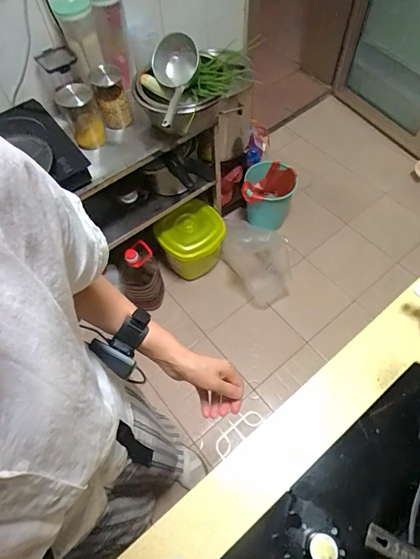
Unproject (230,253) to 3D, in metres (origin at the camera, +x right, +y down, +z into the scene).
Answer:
(0.096, -0.123, 1.711)

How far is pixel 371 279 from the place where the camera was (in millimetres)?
1637

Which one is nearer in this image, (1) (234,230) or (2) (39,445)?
(2) (39,445)

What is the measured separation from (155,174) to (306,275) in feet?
2.715

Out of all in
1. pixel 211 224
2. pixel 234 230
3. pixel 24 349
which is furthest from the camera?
pixel 234 230

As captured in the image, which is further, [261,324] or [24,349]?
[261,324]

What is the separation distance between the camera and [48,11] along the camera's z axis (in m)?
1.020

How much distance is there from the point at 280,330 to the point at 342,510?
105.7cm

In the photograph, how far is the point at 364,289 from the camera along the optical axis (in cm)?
162.3

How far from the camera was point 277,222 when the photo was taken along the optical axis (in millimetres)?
1671

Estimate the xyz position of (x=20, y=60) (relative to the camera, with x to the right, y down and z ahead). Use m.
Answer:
(-0.557, -0.644, 1.083)

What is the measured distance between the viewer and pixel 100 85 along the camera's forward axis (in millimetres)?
1093

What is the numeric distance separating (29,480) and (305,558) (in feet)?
1.416

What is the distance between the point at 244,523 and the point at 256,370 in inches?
37.94

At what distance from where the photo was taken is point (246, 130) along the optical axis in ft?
5.170

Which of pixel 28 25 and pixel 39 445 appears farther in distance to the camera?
pixel 28 25

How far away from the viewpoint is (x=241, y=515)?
0.560 m

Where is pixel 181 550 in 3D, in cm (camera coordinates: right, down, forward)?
(-4.1, 38.9, 52.9)

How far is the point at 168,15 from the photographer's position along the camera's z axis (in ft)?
4.108

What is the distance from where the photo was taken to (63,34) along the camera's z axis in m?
1.044

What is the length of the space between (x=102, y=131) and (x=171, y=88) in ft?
0.811

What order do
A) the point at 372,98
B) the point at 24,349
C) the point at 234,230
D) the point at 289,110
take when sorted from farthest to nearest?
1. the point at 289,110
2. the point at 372,98
3. the point at 234,230
4. the point at 24,349

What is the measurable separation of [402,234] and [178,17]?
1.402 meters
